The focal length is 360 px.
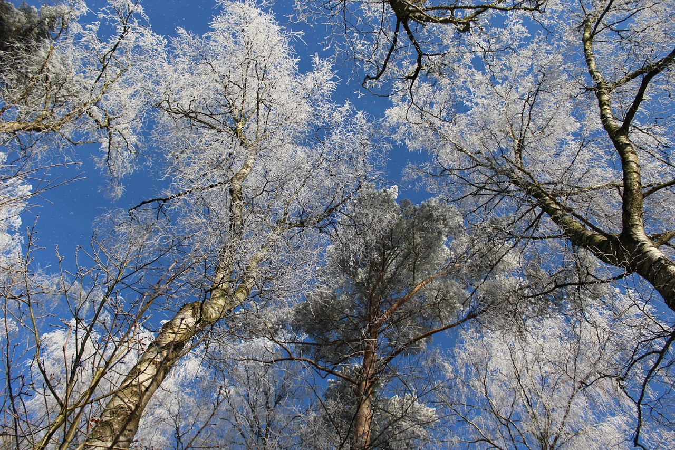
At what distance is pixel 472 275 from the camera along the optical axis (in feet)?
14.8

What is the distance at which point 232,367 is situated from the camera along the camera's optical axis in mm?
3775

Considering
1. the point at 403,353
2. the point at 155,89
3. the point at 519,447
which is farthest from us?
the point at 403,353

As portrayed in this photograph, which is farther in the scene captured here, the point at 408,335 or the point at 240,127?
the point at 408,335

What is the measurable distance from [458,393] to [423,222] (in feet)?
15.3

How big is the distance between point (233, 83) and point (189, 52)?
138 cm

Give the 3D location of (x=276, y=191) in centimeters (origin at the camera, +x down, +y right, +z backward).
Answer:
(-45, -82, -482)

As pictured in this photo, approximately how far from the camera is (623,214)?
3107 millimetres

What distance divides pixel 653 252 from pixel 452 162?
13.8ft

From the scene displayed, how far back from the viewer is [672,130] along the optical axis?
4.65 metres

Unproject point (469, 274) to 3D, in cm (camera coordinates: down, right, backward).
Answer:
(62, 166, -452)

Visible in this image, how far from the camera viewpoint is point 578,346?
3922mm

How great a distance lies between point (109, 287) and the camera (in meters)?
1.89

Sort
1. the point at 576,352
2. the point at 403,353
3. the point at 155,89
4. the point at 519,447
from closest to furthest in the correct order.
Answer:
the point at 576,352
the point at 519,447
the point at 155,89
the point at 403,353

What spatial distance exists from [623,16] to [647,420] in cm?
564

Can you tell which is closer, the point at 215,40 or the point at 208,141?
the point at 208,141

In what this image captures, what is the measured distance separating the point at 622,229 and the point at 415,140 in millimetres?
4337

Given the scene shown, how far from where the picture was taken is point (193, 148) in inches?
179

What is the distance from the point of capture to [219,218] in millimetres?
3695

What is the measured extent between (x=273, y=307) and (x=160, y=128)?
403 centimetres

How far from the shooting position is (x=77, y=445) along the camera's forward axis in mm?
2035

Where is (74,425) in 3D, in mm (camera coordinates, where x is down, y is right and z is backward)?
(812, -1065, -1452)

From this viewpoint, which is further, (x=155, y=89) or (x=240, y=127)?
(x=155, y=89)
